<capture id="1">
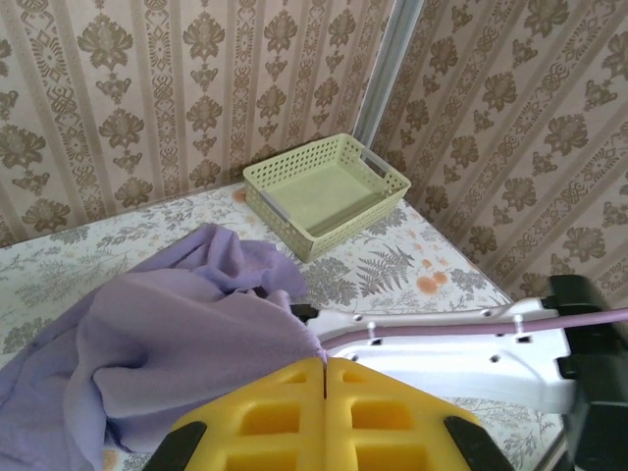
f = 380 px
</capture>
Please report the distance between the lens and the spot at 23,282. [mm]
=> 568
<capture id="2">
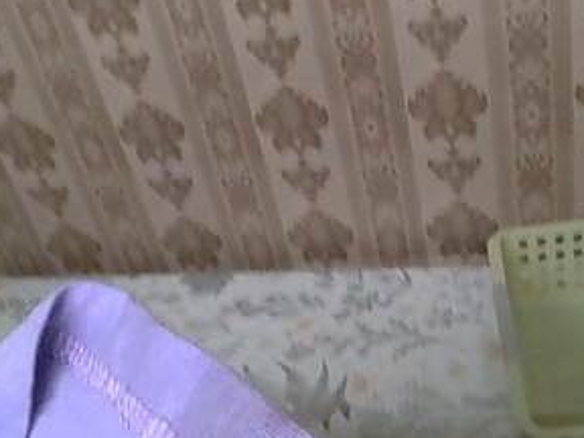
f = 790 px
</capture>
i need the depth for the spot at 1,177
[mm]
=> 842
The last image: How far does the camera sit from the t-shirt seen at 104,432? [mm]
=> 154
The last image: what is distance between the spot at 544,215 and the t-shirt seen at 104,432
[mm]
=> 640
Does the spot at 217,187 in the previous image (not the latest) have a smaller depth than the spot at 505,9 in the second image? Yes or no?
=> No
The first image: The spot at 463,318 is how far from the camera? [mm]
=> 270
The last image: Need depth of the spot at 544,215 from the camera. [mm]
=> 732
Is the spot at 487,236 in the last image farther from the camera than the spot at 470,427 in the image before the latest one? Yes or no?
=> Yes
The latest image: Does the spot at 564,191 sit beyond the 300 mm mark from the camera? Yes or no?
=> Yes
